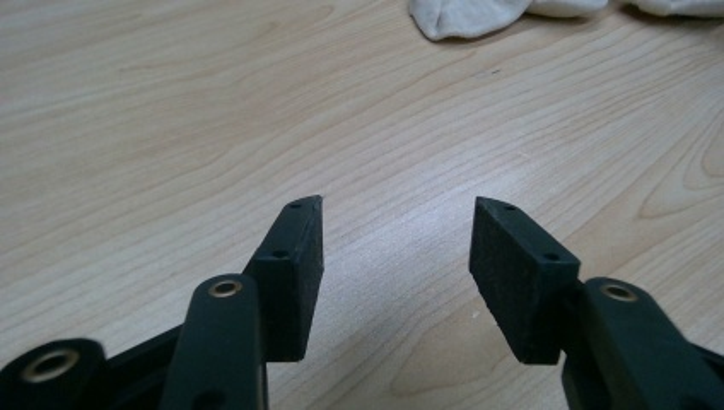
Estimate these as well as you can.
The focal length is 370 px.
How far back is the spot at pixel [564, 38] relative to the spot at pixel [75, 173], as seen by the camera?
6 cm.

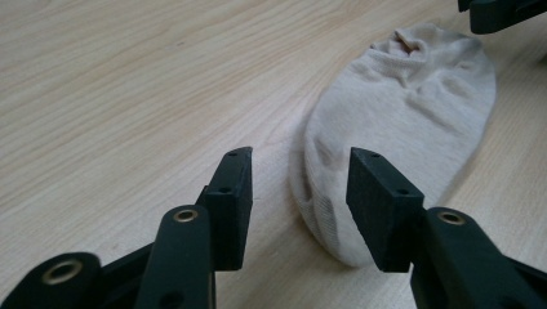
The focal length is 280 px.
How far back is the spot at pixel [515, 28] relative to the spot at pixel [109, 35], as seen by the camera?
3 cm.

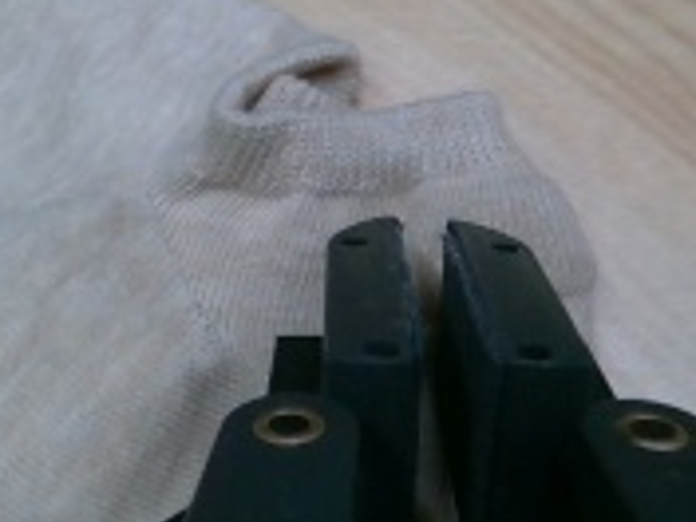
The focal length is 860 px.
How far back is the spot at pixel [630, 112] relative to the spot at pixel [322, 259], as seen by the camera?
3 cm.

